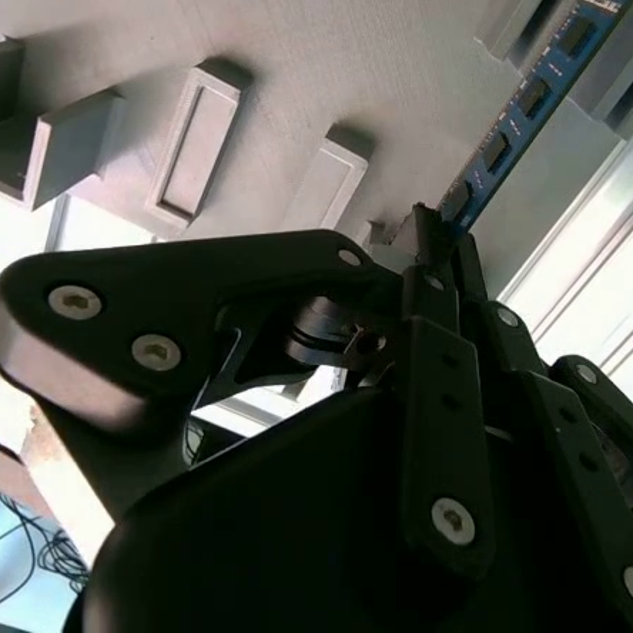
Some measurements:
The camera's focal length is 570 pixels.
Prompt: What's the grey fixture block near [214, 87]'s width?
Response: 1.8 cm

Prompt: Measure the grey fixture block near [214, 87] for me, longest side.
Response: 6.1 cm

